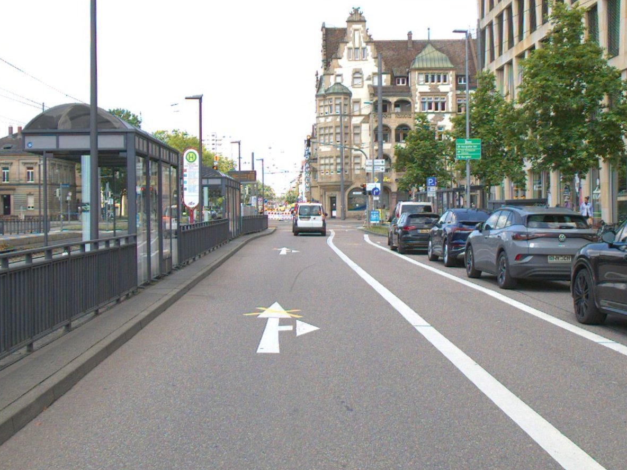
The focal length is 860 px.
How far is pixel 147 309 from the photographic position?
11882 millimetres

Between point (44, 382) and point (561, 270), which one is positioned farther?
point (561, 270)

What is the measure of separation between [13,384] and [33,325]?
137 centimetres

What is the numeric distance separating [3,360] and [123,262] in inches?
214

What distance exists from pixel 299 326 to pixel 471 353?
108 inches

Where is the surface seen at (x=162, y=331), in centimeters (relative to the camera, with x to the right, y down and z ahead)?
(-185, 113, 1056)

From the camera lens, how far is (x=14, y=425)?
576 centimetres

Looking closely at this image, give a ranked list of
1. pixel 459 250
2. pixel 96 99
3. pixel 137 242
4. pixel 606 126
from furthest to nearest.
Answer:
pixel 606 126 > pixel 459 250 > pixel 137 242 > pixel 96 99

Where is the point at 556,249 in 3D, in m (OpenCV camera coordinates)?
(4.62, 0.26, 16.25)

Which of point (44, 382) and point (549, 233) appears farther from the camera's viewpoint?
point (549, 233)

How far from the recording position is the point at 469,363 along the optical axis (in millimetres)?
8591

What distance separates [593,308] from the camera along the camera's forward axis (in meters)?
11.7

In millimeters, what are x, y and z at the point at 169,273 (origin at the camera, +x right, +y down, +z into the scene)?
(-3038, 778, 18113)

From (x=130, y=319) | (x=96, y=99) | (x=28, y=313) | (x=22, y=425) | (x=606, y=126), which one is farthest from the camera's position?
(x=606, y=126)

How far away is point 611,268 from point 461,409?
533 centimetres

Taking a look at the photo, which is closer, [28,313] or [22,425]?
[22,425]

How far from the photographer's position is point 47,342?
8958 millimetres

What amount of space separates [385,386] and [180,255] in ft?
41.3

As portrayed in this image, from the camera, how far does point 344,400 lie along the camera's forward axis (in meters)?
6.97

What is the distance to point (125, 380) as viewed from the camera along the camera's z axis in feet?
25.4

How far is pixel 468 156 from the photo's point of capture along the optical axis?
116 feet

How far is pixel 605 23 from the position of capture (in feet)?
136

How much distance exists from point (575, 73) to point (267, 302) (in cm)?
1817
